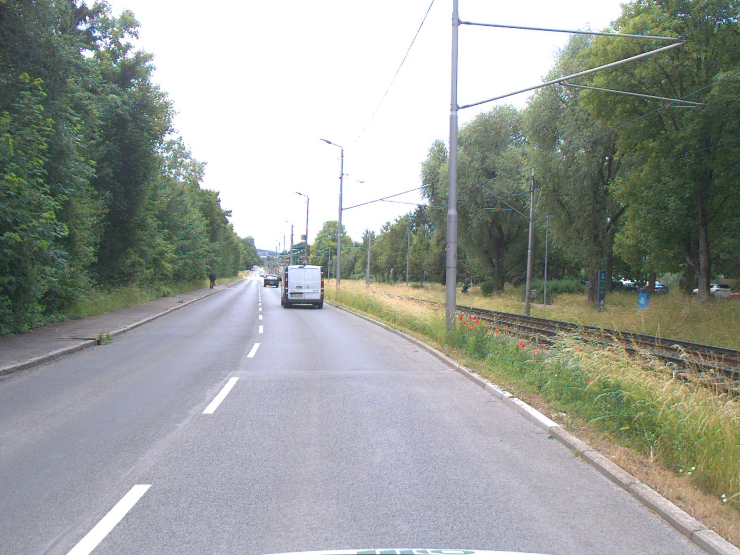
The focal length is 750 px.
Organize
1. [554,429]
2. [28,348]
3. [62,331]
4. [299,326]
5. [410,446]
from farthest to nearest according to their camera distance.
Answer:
[299,326] → [62,331] → [28,348] → [554,429] → [410,446]

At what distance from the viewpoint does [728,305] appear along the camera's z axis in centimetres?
3173

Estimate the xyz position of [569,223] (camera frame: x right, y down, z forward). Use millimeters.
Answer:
(13908, -3575, 52058)

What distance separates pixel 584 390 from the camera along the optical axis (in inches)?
353

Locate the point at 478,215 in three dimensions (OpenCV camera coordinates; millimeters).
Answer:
(9882, -5350, 67776)

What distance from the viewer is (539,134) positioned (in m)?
53.1

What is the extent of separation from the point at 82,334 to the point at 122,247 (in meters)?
16.1

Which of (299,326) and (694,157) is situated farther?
(694,157)

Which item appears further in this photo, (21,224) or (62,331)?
(62,331)

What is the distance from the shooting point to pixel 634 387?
7054 millimetres

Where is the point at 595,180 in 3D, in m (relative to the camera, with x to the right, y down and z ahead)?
(15.30, -6.31, 50.53)

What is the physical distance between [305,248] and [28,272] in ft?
187

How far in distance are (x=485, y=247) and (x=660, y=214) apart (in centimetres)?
3755

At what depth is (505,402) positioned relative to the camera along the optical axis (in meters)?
9.16

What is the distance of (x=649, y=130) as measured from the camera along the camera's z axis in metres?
34.8

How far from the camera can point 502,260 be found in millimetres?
73285

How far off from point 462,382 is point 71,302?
1635 centimetres

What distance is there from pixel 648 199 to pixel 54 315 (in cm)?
2685

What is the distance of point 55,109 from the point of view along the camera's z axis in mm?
19569

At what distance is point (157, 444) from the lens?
22.6ft

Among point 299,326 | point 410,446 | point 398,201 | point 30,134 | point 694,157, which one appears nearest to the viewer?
point 410,446

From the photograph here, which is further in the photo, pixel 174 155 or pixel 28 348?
pixel 174 155

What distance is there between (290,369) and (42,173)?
11007 mm
